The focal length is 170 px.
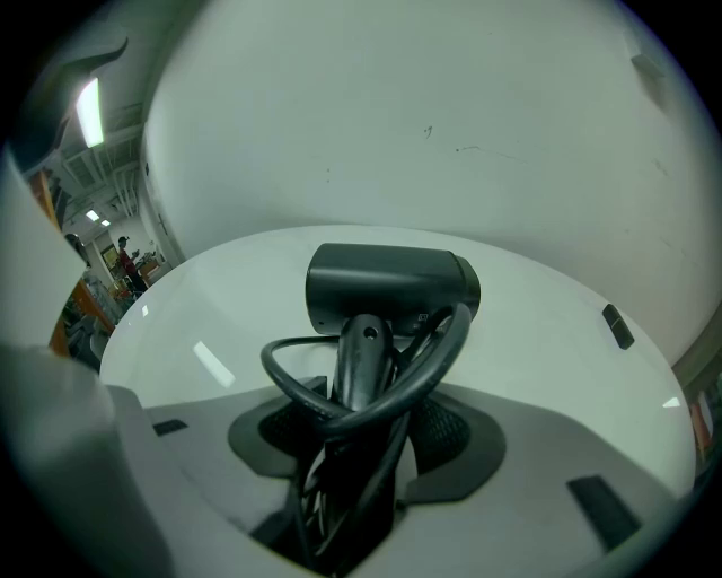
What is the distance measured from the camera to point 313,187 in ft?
1.32

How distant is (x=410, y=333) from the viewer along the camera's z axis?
0.381 feet

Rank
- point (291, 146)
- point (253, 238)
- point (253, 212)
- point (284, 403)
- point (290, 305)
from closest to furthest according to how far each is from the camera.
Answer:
1. point (284, 403)
2. point (290, 305)
3. point (291, 146)
4. point (253, 238)
5. point (253, 212)

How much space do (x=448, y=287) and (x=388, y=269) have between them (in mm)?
42

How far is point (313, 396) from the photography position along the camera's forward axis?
68 mm

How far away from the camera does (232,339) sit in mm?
197

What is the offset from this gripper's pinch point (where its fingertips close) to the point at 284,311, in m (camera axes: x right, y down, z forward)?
(-0.103, -0.023, 0.121)

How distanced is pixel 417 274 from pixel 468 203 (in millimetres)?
298

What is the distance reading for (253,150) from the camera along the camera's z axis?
1.268ft

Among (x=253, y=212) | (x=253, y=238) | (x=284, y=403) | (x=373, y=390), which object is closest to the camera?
(x=284, y=403)

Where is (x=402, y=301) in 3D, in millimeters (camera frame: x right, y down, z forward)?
(26, 8, 108)

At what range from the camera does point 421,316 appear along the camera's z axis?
111mm

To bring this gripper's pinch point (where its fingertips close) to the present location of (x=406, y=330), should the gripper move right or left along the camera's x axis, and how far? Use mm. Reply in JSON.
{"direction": "right", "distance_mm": 38}

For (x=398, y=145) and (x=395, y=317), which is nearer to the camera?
(x=395, y=317)

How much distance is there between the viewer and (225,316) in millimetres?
228

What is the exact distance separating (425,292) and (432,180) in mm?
303

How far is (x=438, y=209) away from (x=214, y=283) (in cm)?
49.6

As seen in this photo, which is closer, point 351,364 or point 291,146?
point 351,364

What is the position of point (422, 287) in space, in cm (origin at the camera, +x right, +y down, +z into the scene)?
(3.9, -0.1, 10.7)

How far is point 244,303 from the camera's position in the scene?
246mm

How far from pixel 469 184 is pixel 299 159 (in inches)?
16.02

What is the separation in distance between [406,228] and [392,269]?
302 mm

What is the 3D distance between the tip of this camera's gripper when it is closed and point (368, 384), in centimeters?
2.2

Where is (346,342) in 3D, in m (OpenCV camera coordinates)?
(-0.009, 0.032, 0.099)

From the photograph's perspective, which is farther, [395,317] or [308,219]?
[308,219]

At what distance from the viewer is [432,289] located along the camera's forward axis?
107 millimetres

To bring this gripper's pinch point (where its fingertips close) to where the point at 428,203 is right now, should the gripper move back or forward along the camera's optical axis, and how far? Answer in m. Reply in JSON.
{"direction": "forward", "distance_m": 0.215}
